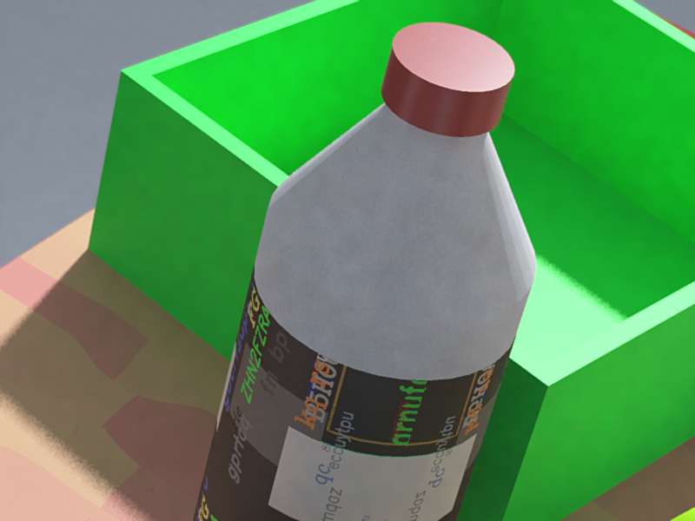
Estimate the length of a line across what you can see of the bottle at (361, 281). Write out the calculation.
True span ≈ 6.8 cm
Endpoints: (256, 256), (521, 319)
Apparent span = √((521 - 256)² + (319 - 256)²) = 272 px
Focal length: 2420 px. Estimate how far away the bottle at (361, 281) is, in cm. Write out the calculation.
Distance from the camera = focal length × true span / apparent span = 2420 × 6.8 / 272 = 60.5 cm
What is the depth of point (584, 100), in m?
0.875
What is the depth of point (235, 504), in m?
0.635
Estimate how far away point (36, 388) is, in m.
0.727
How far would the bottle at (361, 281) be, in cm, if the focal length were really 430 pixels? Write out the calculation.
Distance from the camera = focal length × true span / apparent span = 430 × 6.8 / 272 = 10.8 cm
